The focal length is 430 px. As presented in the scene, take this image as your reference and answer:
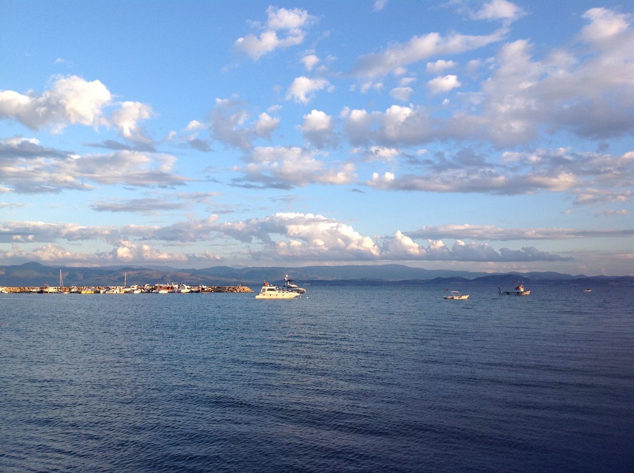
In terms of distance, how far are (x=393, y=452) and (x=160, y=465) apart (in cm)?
1342

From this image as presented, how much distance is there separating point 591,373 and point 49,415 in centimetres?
4862

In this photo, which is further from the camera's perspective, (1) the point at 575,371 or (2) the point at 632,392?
(1) the point at 575,371

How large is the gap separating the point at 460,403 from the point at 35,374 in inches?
1656

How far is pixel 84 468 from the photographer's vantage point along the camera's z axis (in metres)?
24.2

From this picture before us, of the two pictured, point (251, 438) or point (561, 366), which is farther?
point (561, 366)

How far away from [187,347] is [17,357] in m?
20.6

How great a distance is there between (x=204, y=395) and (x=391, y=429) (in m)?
17.0

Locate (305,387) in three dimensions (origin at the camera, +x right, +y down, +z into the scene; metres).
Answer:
(-1.06, 13.77, 39.22)

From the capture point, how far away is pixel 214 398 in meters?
36.2

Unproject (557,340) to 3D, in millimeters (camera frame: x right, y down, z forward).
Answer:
(36200, 15621, 64875)

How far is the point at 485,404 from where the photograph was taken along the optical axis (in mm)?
33438

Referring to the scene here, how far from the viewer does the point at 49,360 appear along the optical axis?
5191cm

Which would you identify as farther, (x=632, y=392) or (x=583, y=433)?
(x=632, y=392)

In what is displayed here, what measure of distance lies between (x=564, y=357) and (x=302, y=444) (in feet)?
127

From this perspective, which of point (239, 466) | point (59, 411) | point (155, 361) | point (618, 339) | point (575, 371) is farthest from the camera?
point (618, 339)

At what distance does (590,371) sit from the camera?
1726 inches

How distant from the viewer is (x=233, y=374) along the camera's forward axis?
4484 centimetres

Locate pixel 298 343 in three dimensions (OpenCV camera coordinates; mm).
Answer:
(-2775, 16019, 64375)

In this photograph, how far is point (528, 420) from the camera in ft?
98.8

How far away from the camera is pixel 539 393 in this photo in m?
36.4

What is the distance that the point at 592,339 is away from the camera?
65125 mm

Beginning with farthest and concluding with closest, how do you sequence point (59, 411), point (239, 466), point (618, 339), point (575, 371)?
point (618, 339)
point (575, 371)
point (59, 411)
point (239, 466)
